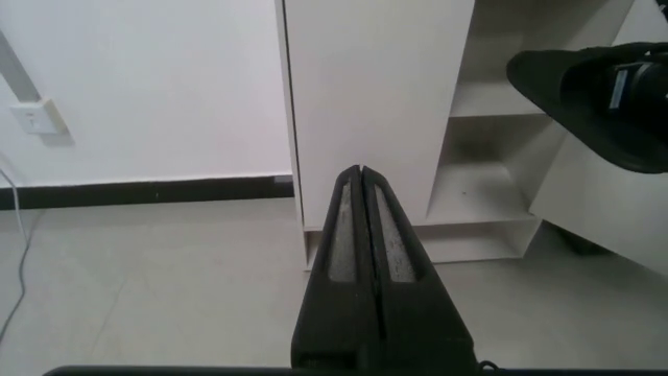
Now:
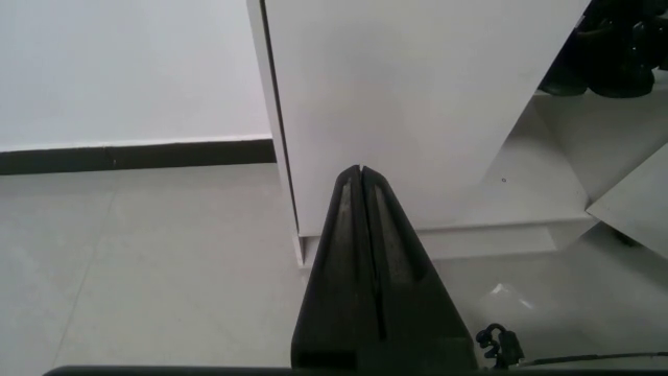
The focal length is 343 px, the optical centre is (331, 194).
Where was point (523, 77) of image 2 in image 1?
[445, 96]
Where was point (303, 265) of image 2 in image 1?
[306, 267]
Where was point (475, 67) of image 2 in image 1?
[413, 89]
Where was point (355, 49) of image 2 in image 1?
[341, 77]
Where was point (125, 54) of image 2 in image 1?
[183, 108]
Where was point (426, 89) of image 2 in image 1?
[386, 103]
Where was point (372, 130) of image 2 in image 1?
[355, 133]
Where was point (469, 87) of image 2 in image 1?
[412, 102]
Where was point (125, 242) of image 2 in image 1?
[161, 254]
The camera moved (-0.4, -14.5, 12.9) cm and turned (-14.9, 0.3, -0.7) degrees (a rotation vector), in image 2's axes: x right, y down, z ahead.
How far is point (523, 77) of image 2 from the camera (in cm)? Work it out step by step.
Same point in image 1: (445, 96)
Lens distortion: small
Corrected for the turn = (445, 96) rotated by (14.9, -0.3, 0.7) degrees = (458, -9)
Disparity in y = -9 - 77 = -86 px
Pixels from centre = -9 - 194 = -203 px
Depth = (focal length * move down - pixels from centre * move ahead) / disparity = (343 * (-14.5) - (-203) * 12.9) / (-86) = (-4973.5 - (-2618.7)) / (-86) = -2354.8 / (-86) = 27.4 cm
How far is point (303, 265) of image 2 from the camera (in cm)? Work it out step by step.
Same point in image 1: (306, 267)
Lens distortion: small
Corrected for the turn = (306, 267) rotated by (14.9, -0.3, 0.7) degrees = (304, 176)
Disparity in y = 176 - 265 = -89 px
Pixels from centre = 176 - 194 = -18 px
Depth = (focal length * move down - pixels from centre * move ahead) / disparity = (343 * (-14.5) - (-18) * 12.9) / (-89) = (-4973.5 - (-232.2)) / (-89) = -4741.3 / (-89) = 53.3 cm
